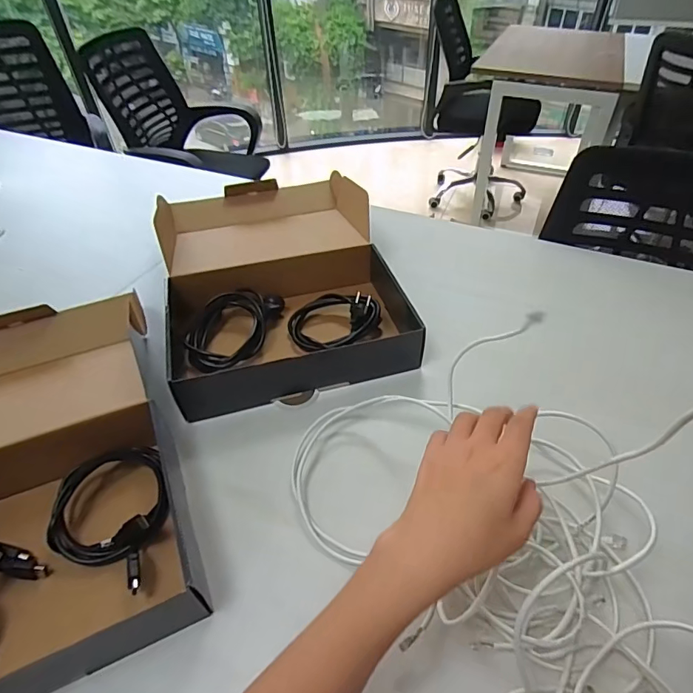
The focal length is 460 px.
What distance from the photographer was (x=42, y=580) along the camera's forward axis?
18.65 inches

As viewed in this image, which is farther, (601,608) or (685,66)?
(685,66)

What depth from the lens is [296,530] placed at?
19.76 inches

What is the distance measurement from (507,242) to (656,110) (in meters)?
1.174

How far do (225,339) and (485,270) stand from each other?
1.617ft

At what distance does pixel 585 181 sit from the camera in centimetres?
88.3

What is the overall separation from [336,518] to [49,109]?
1.938m

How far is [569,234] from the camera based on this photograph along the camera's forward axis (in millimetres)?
919

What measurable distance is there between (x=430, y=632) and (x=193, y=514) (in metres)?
0.284

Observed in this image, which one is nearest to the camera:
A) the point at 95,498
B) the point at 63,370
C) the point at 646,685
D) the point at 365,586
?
the point at 365,586

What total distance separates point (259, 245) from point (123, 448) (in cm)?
42.4

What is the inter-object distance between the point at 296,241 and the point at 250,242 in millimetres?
84

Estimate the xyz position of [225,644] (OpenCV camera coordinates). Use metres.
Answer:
(-0.115, 0.286, 0.435)

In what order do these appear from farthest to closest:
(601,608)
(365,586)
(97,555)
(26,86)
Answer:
(26,86)
(97,555)
(601,608)
(365,586)

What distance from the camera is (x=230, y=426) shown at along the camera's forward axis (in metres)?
0.619

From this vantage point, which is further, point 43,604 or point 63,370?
point 63,370

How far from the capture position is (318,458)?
1.858 ft

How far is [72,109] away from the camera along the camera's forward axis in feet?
5.847

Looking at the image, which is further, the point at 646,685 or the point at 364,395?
the point at 364,395

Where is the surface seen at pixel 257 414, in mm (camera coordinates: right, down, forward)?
(-119, 93, 625)

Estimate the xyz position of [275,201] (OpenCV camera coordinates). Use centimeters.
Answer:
(-14.4, -29.7, 97.0)

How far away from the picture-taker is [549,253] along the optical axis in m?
0.917

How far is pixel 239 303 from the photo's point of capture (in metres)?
0.737
